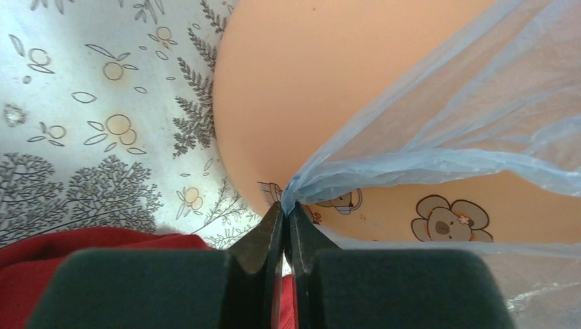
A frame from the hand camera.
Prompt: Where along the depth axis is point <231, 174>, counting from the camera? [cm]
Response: Somewhere near 19.6 centimetres.

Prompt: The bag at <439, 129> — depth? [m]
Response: It's roughly 0.113 metres from the lens.

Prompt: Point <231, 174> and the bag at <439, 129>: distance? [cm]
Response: Estimated: 12.9 centimetres.

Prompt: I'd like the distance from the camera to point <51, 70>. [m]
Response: Around 0.114 metres.

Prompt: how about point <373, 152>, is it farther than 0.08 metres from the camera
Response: yes

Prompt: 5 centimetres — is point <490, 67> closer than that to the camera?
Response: no

